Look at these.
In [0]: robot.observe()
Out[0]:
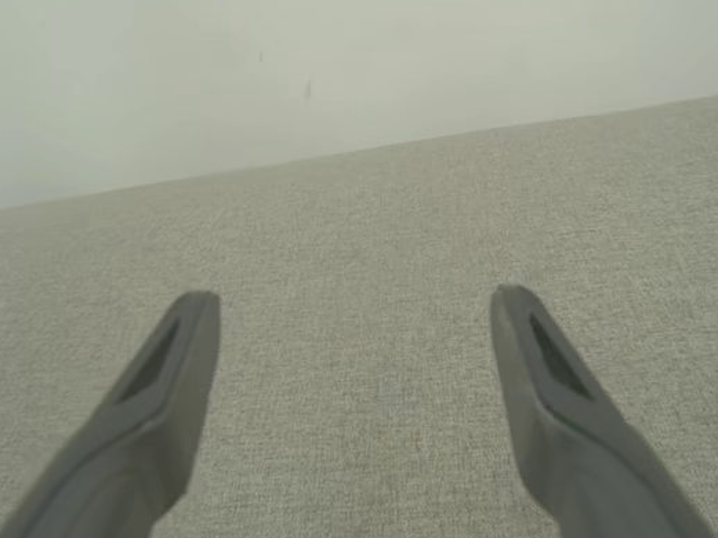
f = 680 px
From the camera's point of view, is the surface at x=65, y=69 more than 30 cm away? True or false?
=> True.
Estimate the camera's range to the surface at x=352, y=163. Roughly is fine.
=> 43 cm.
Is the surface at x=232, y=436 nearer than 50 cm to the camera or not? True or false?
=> True.
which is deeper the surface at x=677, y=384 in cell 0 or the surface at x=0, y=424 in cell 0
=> The surface at x=0, y=424 in cell 0.
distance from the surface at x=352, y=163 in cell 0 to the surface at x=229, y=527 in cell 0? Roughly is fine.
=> 27 cm.
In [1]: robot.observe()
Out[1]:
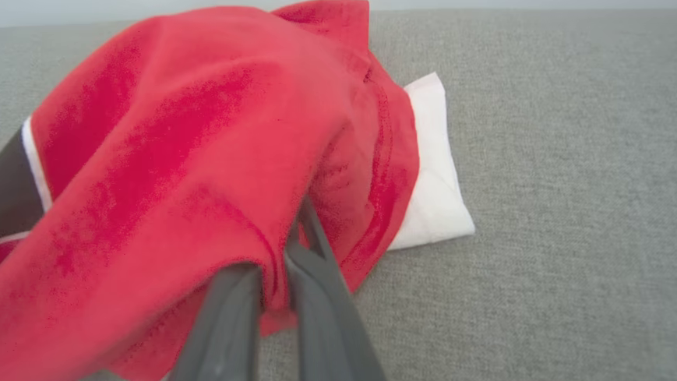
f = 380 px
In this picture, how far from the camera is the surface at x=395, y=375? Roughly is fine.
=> 13 cm.
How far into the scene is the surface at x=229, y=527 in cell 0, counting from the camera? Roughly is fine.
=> 21 cm.
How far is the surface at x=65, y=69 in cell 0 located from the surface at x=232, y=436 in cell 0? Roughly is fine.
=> 49 cm.
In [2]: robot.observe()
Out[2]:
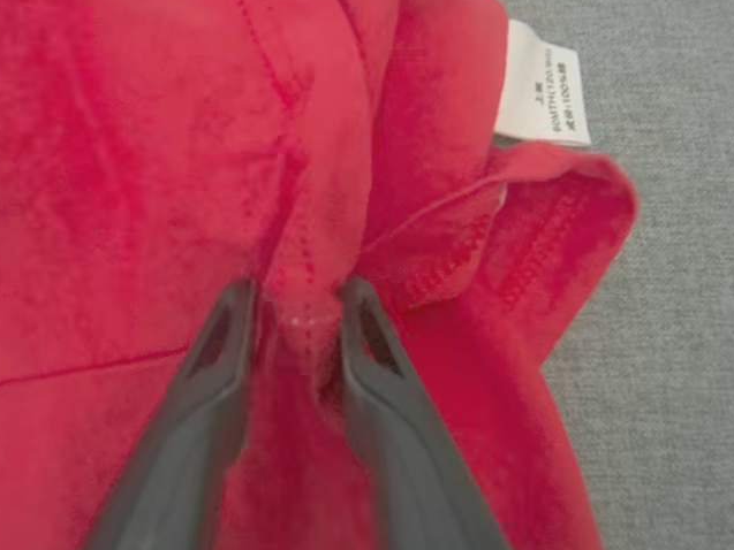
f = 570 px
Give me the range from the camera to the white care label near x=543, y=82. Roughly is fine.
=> 15 cm.
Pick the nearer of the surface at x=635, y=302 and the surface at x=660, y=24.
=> The surface at x=635, y=302.
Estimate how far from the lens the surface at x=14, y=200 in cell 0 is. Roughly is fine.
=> 68 cm.
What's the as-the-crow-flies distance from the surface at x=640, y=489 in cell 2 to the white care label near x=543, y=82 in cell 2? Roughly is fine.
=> 10 cm.
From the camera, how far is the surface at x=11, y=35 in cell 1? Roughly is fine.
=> 32 cm.
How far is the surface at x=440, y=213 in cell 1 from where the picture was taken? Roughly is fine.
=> 16 cm.
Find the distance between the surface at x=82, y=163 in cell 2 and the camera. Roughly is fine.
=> 11 cm.
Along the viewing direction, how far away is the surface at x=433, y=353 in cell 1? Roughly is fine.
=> 14 cm.
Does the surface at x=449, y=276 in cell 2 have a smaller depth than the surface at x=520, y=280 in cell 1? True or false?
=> True.
